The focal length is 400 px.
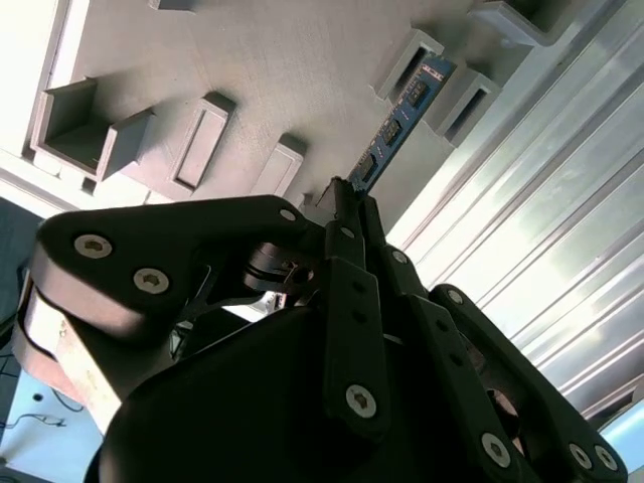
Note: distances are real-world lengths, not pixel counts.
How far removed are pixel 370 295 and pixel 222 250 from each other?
0.126 ft

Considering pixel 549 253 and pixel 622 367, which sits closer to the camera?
pixel 549 253

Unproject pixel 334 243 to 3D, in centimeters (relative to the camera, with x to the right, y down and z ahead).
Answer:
(0.4, 0.1, 11.7)

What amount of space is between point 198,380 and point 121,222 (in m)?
0.040

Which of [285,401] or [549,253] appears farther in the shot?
[549,253]

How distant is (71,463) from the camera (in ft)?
5.356

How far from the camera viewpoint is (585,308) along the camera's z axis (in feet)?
0.944

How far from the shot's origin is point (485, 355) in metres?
0.110

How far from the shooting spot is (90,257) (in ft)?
0.243

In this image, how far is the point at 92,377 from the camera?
7.1 centimetres

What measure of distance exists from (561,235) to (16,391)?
6.157ft

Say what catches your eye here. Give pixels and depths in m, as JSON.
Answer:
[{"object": "grey tray", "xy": [301, 70], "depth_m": 0.213}]

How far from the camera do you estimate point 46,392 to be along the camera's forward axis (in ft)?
4.754

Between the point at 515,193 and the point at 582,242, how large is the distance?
6.2cm

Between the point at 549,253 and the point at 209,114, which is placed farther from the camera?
the point at 549,253

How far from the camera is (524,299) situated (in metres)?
0.287

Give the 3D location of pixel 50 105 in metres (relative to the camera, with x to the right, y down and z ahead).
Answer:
(-0.133, -0.066, 0.194)

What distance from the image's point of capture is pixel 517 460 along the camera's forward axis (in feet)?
0.228
